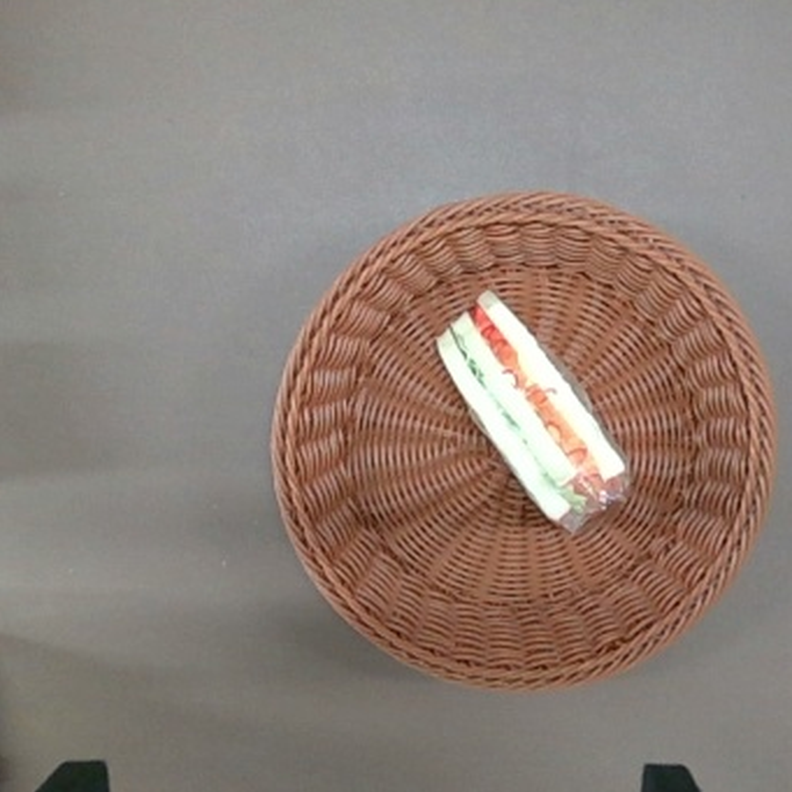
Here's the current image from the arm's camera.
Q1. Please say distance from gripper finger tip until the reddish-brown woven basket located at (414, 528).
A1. 41.9 cm

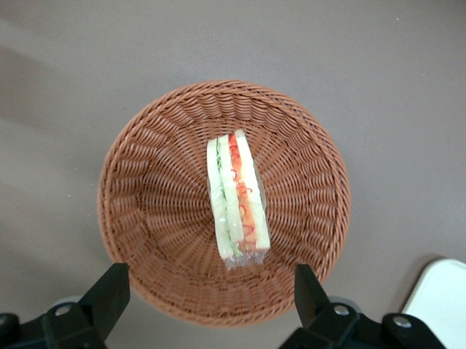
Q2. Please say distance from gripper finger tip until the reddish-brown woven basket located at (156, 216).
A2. 22.8 cm

